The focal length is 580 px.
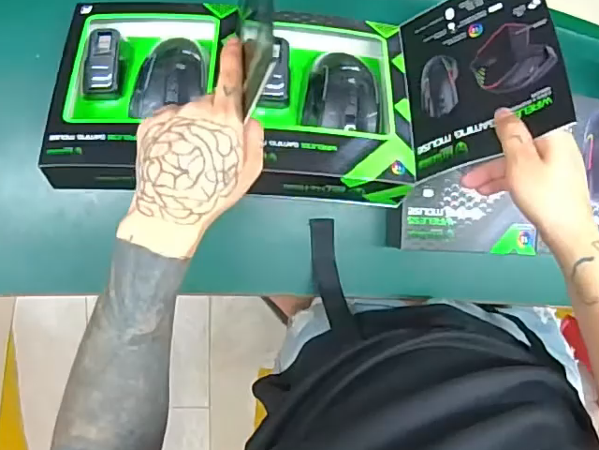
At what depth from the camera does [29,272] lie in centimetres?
55.0

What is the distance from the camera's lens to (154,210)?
1.255 ft

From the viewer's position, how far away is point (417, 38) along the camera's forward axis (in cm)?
52.6

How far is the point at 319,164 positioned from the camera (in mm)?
480

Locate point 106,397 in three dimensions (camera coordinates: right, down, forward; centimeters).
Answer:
(-13.2, 11.4, 36.2)

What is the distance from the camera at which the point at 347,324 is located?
52.9 cm

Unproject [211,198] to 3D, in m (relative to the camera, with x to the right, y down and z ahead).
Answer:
(-0.059, -0.019, 0.389)

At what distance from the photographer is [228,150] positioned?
388 millimetres

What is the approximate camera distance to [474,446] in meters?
0.317

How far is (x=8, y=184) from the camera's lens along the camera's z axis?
552 mm

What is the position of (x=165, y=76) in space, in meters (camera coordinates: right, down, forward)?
(-0.118, -0.138, 0.502)

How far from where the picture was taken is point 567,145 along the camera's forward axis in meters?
0.390
